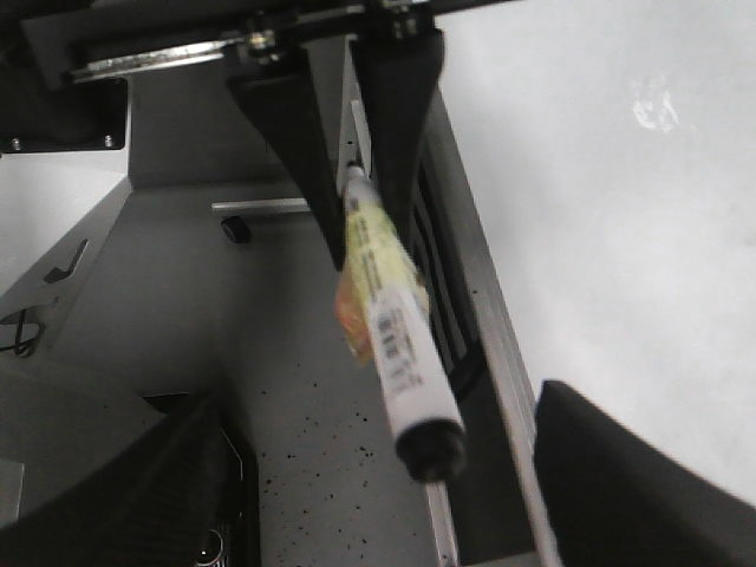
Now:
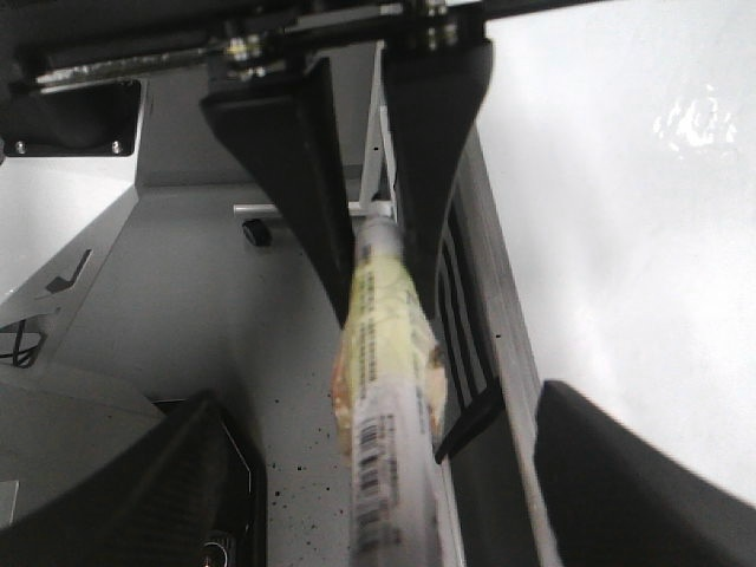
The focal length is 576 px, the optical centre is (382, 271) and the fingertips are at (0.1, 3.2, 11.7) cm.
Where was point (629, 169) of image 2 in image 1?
[581, 141]
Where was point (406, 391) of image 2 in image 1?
[406, 294]
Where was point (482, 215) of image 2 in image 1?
[455, 184]
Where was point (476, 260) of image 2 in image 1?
[451, 225]
